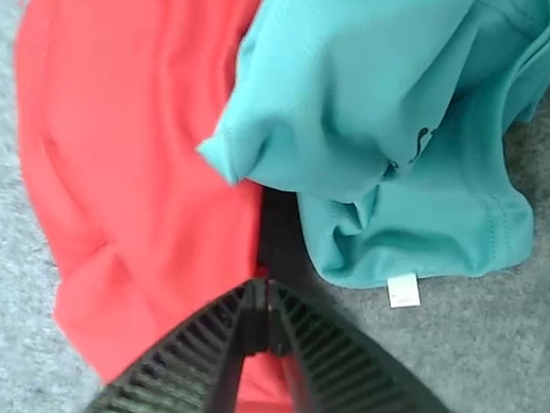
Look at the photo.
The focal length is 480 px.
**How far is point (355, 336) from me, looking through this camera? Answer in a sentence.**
From the lens, point (355, 336) is about 104 millimetres away.

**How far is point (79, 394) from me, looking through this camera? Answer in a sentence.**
From the lens, point (79, 394) is about 294 millimetres away.

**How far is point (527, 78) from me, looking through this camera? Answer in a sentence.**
From the lens, point (527, 78) is about 179 millimetres away.

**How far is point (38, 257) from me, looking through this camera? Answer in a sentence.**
From the lens, point (38, 257) is about 287 millimetres away.

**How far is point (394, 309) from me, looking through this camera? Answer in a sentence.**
From the lens, point (394, 309) is about 243 millimetres away.

